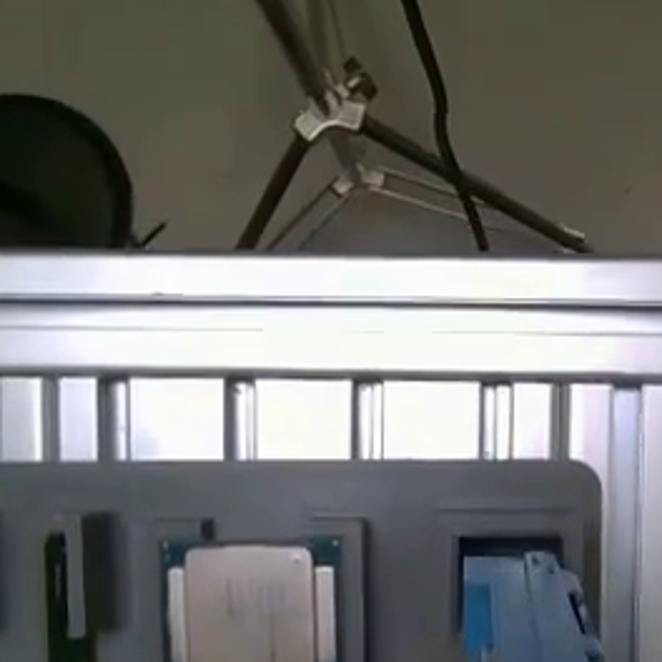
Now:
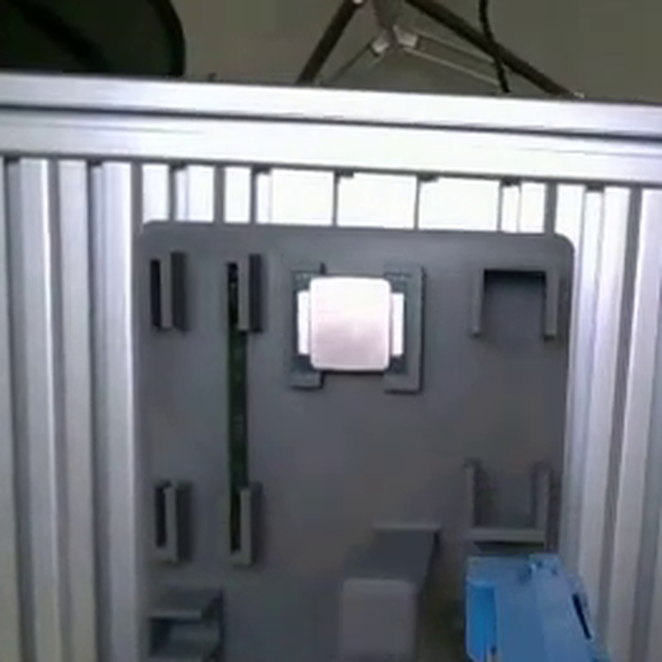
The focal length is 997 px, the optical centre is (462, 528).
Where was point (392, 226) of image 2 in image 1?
[318, 458]
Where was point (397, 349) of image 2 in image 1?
[326, 653]
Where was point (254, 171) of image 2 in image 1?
[110, 381]
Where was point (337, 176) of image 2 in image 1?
[231, 384]
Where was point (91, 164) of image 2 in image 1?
out of view
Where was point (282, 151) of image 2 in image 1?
[150, 350]
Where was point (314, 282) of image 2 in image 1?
[191, 553]
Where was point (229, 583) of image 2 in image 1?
out of view
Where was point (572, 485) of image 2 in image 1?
out of view
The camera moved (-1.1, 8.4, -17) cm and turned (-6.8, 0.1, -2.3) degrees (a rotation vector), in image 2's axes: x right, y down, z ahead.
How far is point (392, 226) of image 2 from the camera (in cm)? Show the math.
In image 1: (318, 458)
Lens distortion: small
With the camera's turn undone = (318, 458) rotated by (6.8, -0.1, 2.3) degrees = (319, 332)
Disparity in y = 332 - 226 = 106 px
Pixels from centre = 332 - 528 = -196 px
Depth = (focal length · move down - pixels from centre · move ahead) / disparity = (997 · 8.4 - (-196) · (-17)) / 106 = (8374.8 - 3332) / 106 = 5042.8 / 106 = 47.6 cm
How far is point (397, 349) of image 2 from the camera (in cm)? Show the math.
In image 1: (326, 653)
Lens distortion: small
With the camera's turn undone = (326, 653) rotated by (6.8, -0.1, 2.3) degrees = (323, 529)
Disparity in y = 529 - 349 = 180 px
Pixels from centre = 529 - 528 = 1 px
Depth = (focal length · move down - pixels from centre · move ahead) / disparity = (997 · 8.4 - 1 · (-17)) / 180 = (8374.8 - (-17)) / 180 = 8391.8 / 180 = 46.6 cm
